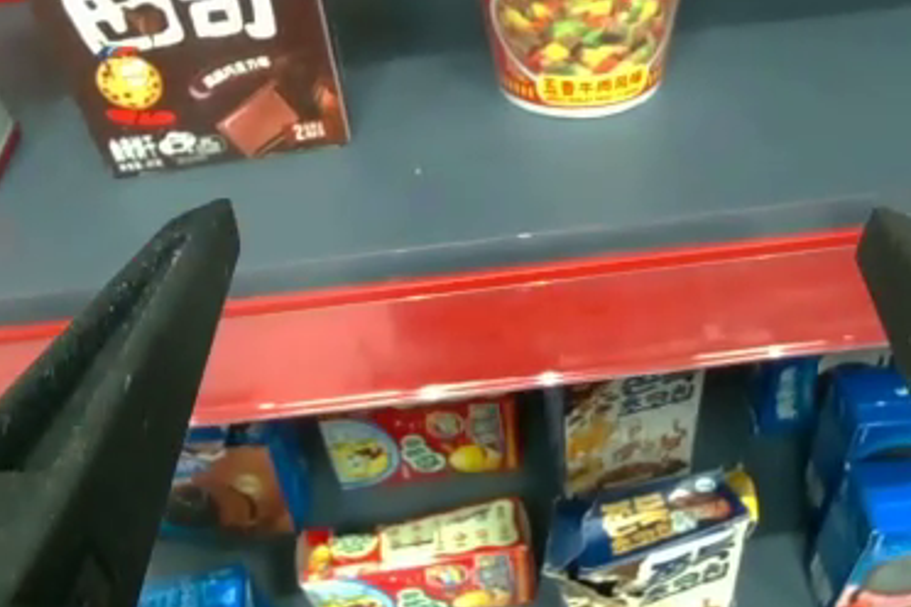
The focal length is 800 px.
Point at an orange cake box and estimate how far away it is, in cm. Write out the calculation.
Location: (439, 564)
Edge pixels: (302, 586), (529, 548)
Size in the image = sqrt((529 - 302)^2 + (586 - 548)^2) = 230 px
True size ≈ 13.5 cm
Distance = focal length * true size / size in the image = 800 * 13.5 / 230 = 47.0 cm
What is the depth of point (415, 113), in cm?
27.7
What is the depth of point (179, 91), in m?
0.243
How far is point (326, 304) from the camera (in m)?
0.219
